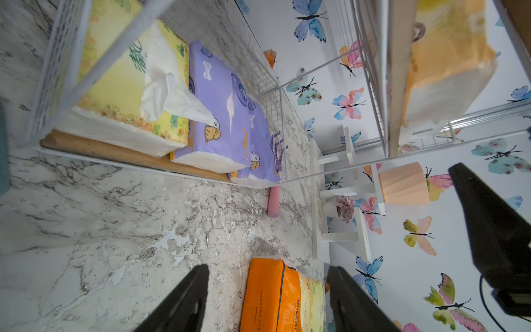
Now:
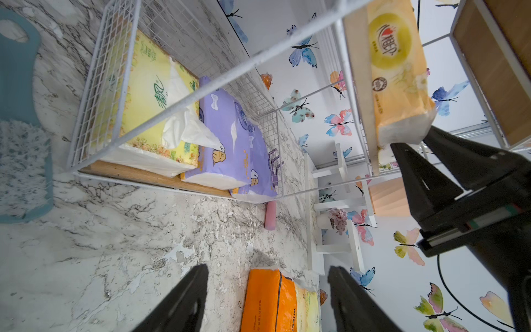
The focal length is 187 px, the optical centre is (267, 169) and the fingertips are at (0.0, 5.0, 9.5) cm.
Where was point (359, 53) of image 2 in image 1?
out of view
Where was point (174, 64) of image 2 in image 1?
[156, 21]
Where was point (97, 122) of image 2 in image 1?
[56, 83]
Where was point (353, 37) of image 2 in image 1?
out of view
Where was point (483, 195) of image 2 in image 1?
out of view
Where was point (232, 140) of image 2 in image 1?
[229, 117]
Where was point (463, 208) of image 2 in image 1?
out of view
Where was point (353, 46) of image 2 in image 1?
out of view
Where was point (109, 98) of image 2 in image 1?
[69, 53]
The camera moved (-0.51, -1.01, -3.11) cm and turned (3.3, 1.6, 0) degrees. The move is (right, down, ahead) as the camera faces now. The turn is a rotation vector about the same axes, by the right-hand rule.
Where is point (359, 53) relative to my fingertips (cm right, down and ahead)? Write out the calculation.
Same point in image 1: out of view, so can't triangulate
Depth by eye ≈ 9.3 cm
Right of the camera ≈ 4.6 cm
Down from the camera ≈ -5.4 cm
Offset = (right, down, depth) - fingertips = (4.6, -5.4, 9.3) - (0.0, 5.0, 9.5) = (4.6, -10.4, -0.2) cm
Would closing now pinch that exact spot? no
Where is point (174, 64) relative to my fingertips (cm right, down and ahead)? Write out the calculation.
Same point in image 1: (156, 21)
Lens distortion: small
Corrected for the turn = (156, 21) rotated by (-3.3, -1.6, 0) degrees = (154, 36)
Parallax in y = 36 - 64 = -28 px
Pixels from centre = 36 - 169 = -133 px
Depth = (focal length × move down - pixels from centre × move ahead) / parallax = (187 × (-1.01) - (-133) × (-3.11)) / (-28) = (-188.87 - 413.63) / (-28) = -602.5 / (-28) = 21.5 cm
Right of the camera ≈ -10.8 cm
Down from the camera ≈ -11.3 cm
Offset = (right, down, depth) - fingertips = (-10.8, -11.3, 21.5) - (0.0, 5.0, 9.5) = (-10.8, -16.3, 12.0) cm
Would closing now pinch that exact spot? no
